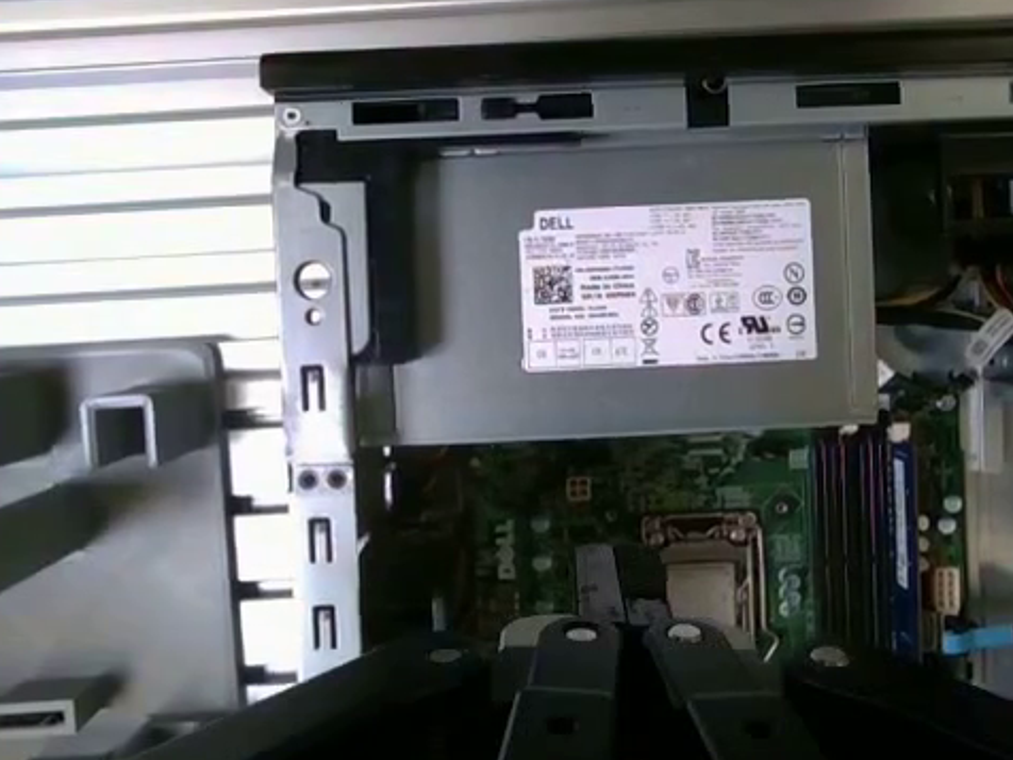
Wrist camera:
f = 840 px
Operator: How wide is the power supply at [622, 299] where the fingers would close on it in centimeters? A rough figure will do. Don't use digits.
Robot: Eight centimetres
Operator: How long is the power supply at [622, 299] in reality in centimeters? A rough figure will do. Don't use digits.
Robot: Twelve centimetres
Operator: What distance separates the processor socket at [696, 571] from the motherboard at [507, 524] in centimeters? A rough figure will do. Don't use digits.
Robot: Eight centimetres
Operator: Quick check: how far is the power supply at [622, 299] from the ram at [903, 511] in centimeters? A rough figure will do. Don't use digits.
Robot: Twenty centimetres
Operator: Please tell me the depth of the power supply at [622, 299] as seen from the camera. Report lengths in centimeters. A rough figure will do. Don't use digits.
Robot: Twenty-two centimetres
